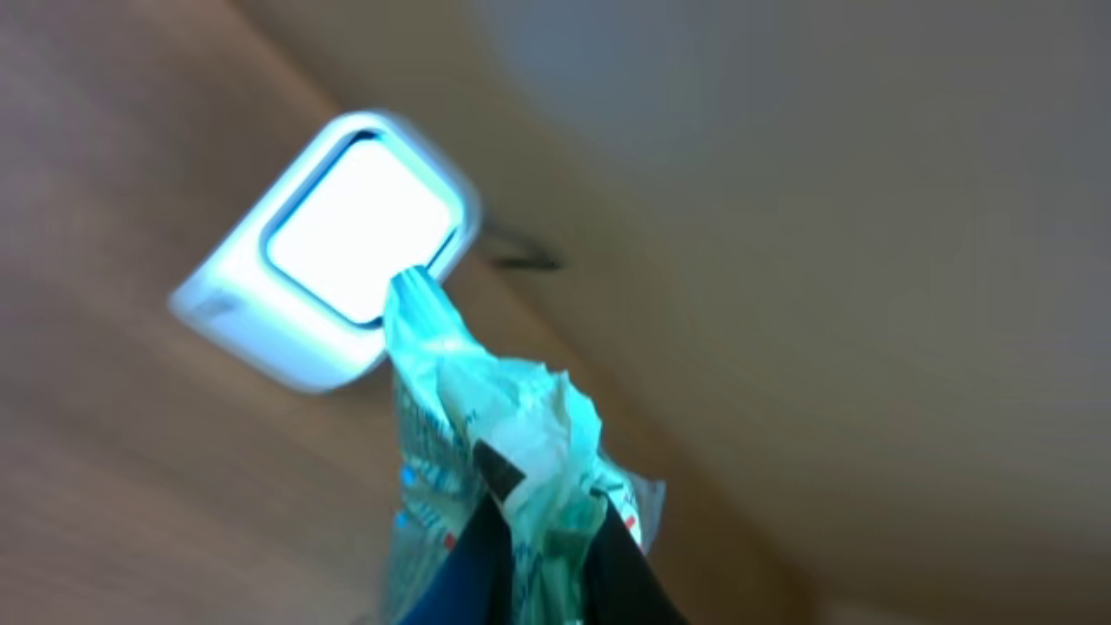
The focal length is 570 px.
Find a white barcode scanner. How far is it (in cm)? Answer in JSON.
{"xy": [368, 210], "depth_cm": 27.6}
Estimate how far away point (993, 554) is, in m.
0.497
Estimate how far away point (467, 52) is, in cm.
30.3
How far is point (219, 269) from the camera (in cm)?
25.3
